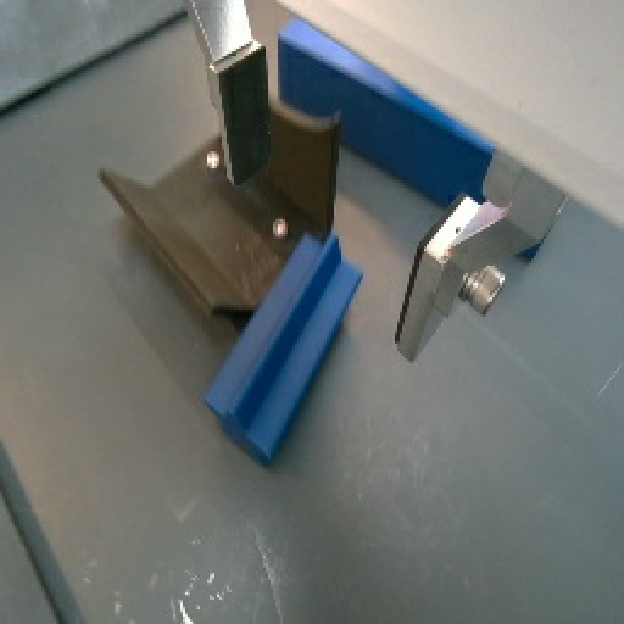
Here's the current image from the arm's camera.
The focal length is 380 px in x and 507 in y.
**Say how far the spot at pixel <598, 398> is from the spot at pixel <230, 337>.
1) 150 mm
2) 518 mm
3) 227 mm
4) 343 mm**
3

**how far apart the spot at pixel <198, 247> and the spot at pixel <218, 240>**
14 mm

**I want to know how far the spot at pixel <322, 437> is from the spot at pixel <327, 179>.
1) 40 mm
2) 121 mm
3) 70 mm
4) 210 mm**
2

